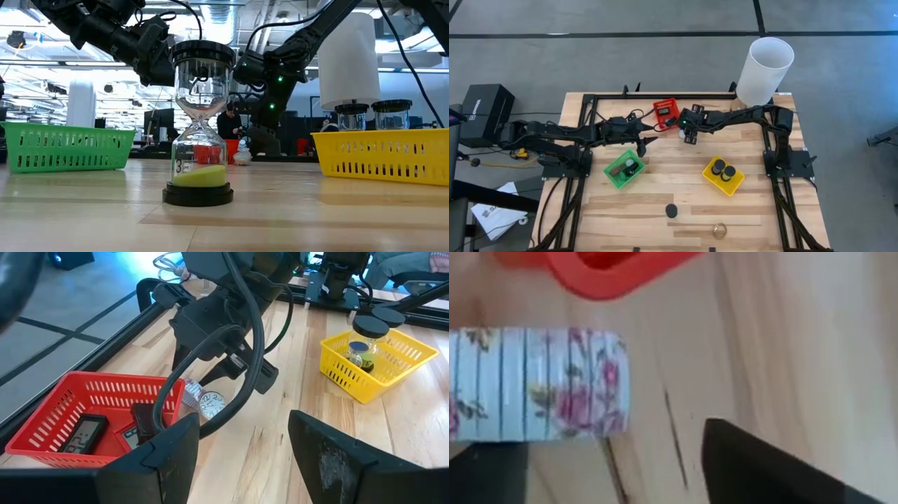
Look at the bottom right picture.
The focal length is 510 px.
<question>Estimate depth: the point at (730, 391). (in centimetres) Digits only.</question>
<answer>16.4</answer>
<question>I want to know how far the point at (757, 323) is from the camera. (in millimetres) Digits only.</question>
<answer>171</answer>
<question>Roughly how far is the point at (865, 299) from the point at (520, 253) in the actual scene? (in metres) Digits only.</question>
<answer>0.144</answer>
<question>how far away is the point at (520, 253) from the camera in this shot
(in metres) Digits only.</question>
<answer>0.096</answer>
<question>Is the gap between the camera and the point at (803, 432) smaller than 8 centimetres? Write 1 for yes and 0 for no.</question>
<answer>0</answer>
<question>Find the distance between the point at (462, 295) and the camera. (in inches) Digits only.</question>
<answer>4.6</answer>
